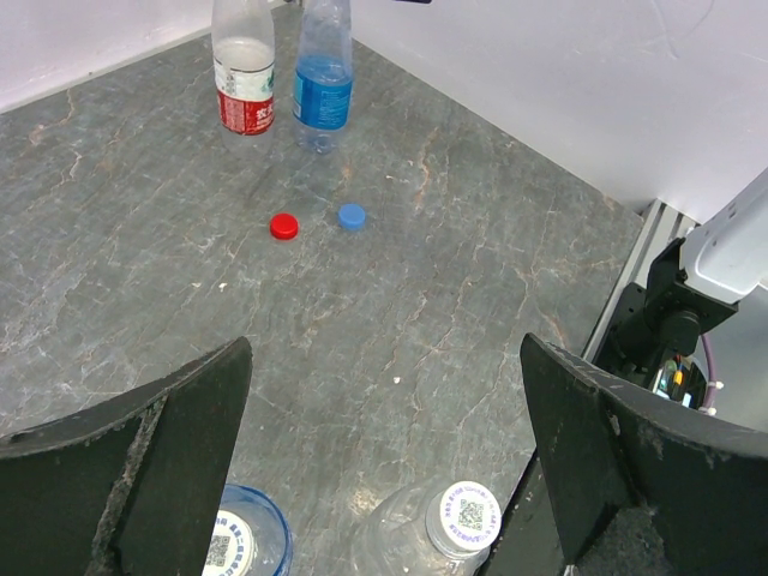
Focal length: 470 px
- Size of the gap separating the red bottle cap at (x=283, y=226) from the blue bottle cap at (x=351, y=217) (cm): 5.1 cm
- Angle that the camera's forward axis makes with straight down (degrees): 36°
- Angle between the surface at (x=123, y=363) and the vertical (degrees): 90°
